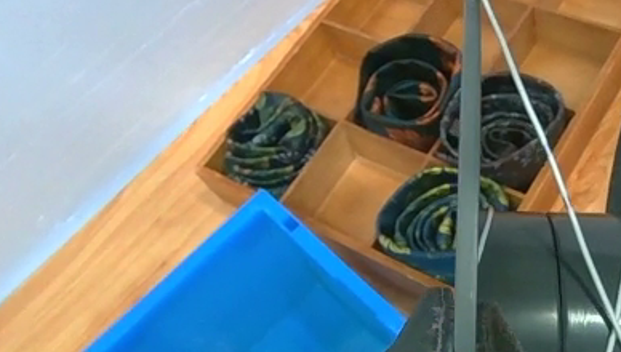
Let me check the distance from the point at (372, 212) to the blue bin at (232, 322). In mm, please.
Answer:
~139 millimeters
the point at (173, 106) or the blue bin at (232, 322) nearer to camera
Answer:
the blue bin at (232, 322)
Along the viewing direction, how far away is the point at (29, 200) in mm?
Answer:
~638 millimeters
Roughly how far is the point at (29, 200) from the point at (52, 288) in the actual scene in mm?
Answer:
~76 millimeters
the depth at the point at (52, 288) in mm?
Answer:
~637 millimeters
The point at (453, 40) is how far from the point at (173, 106) in mm?
Answer:
~263 millimeters
Find the depth of the point at (253, 290). In mm, please.
Answer:
~497 millimeters
